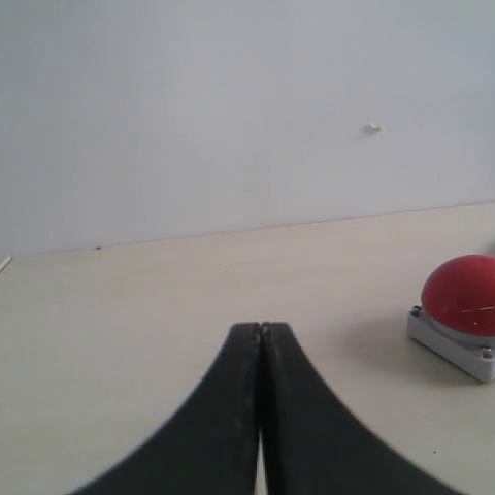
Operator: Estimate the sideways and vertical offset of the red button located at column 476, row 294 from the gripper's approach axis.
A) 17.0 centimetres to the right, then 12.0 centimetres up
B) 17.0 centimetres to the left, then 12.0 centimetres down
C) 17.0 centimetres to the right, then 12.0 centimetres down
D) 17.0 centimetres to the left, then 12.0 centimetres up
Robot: C
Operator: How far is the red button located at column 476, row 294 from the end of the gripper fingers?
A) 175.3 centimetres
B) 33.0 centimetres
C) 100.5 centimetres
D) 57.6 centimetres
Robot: B
